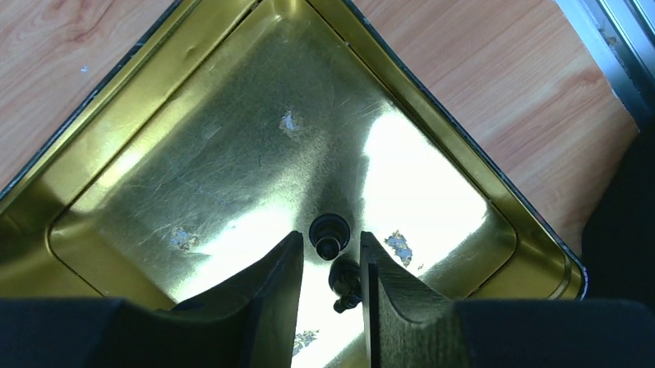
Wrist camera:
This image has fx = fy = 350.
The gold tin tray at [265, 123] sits 2.5 inches from the gripper's fingertips.
